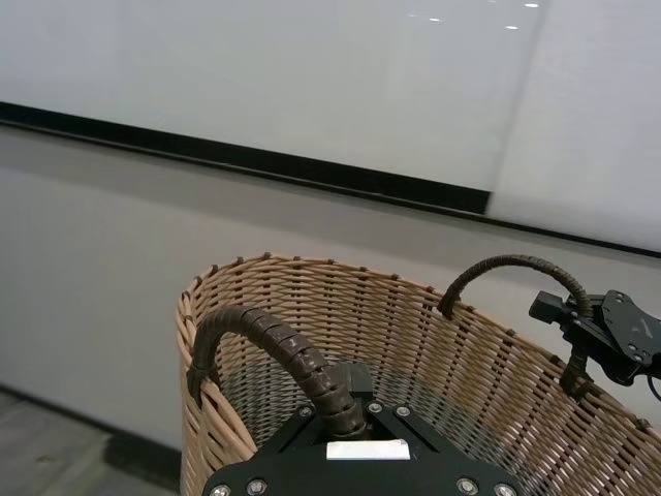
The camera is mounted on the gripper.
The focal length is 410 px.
Prompt: Does the gap between the lens and the surface at column 270, row 50 exceed 300 millimeters? Return a boolean.
Response: True

Prompt: Could you estimate how far the surface at column 145, row 285 is from the camera? (in millimetres) A rough figure will do.
Response: 1090 millimeters.

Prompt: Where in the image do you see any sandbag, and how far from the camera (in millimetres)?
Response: Not in frame.

Prompt: Find a black strip. Give the pixel, then the depth in millimetres.
Response: column 259, row 159, 849 millimeters

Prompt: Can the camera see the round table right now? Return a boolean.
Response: False

